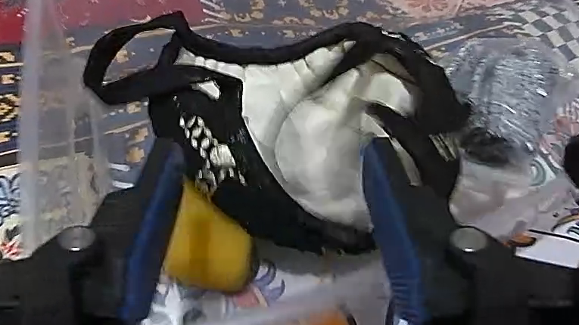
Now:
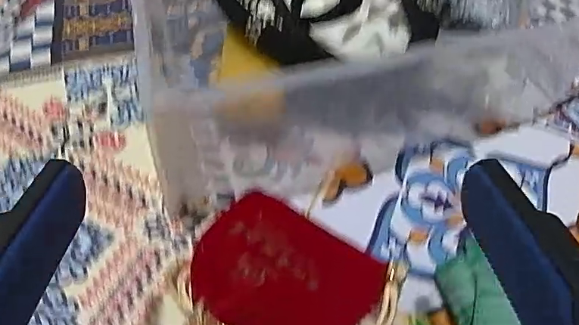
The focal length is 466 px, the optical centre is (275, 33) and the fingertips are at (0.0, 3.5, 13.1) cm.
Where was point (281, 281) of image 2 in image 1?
out of view
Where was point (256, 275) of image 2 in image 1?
out of view
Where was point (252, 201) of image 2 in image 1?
out of view
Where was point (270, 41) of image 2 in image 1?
[230, 198]
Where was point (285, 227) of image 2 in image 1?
out of view
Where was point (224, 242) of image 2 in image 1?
out of view
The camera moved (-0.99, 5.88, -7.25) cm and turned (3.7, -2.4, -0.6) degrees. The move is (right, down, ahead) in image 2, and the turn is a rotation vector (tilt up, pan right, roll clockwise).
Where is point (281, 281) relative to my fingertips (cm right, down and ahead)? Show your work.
In image 1: out of view, so can't triangulate
Estimated depth ≈ 15.1 cm
Right of the camera ≈ 0.2 cm
Down from the camera ≈ 9.0 cm
From the fingertips = (right, down, depth) - fingertips = (0.2, 9.0, 15.1) - (0.0, 3.5, 13.1) = (0.2, 5.5, 2.0) cm
Between the fingers? no
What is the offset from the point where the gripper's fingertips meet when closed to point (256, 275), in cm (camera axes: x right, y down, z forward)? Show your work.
In image 1: out of view, so can't triangulate
Estimated depth ≈ 15.1 cm
Right of the camera ≈ -0.7 cm
Down from the camera ≈ 8.7 cm
From the fingertips = (right, down, depth) - fingertips = (-0.7, 8.7, 15.1) - (0.0, 3.5, 13.1) = (-0.7, 5.2, 2.0) cm
Between the fingers? no
